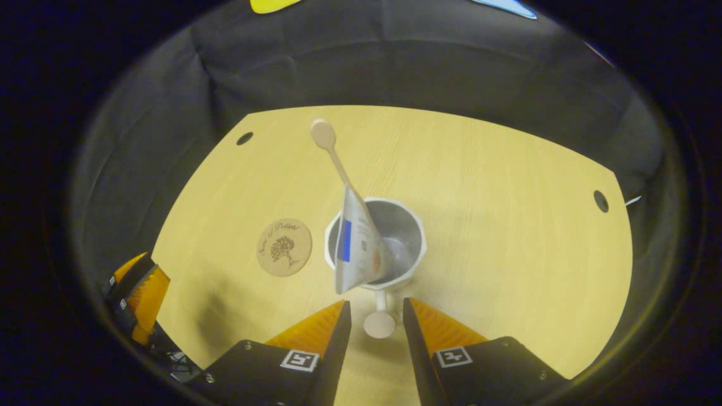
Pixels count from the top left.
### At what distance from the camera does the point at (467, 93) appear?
0.339 metres

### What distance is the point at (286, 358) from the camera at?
0.058 metres

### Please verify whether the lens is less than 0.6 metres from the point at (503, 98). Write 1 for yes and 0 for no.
1

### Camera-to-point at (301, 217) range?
0.305 metres

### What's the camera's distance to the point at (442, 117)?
0.402 metres

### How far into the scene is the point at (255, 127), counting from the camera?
0.522 metres

